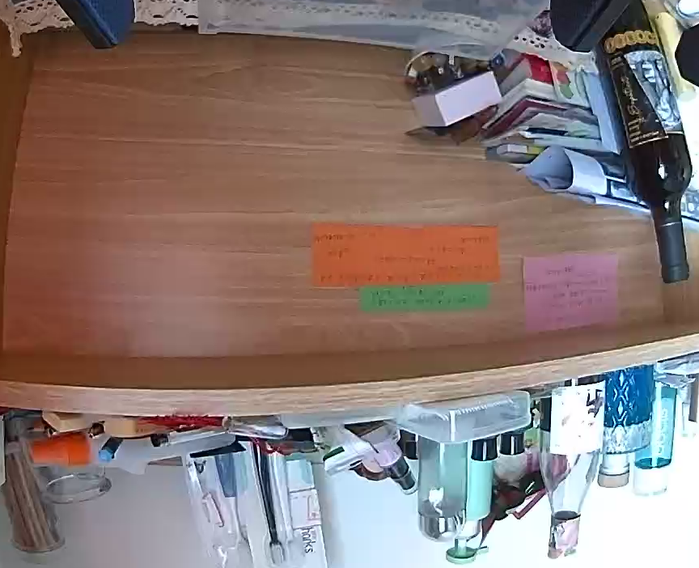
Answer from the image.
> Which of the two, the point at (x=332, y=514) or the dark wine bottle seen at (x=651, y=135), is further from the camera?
The point at (x=332, y=514).
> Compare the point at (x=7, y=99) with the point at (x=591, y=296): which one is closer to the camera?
The point at (x=7, y=99).
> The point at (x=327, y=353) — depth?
48.8 centimeters.
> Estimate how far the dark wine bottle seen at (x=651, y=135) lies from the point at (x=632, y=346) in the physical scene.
19.8 centimeters.
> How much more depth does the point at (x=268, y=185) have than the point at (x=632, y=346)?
16.5 centimeters.
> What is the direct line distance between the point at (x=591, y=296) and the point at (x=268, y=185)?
40.1 centimeters.
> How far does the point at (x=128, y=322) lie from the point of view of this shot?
44.6 centimeters.
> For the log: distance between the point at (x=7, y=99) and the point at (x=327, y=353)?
40.3 centimeters.
